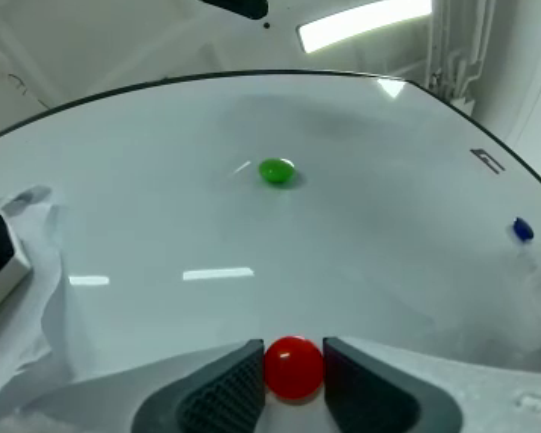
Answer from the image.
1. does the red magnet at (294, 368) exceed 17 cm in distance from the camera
Nope
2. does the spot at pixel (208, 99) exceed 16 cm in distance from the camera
Yep
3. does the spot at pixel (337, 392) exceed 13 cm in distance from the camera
Nope
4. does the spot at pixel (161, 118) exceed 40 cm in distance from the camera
Nope
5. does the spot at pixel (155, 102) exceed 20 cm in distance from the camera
Yep
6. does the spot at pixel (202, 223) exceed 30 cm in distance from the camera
Nope
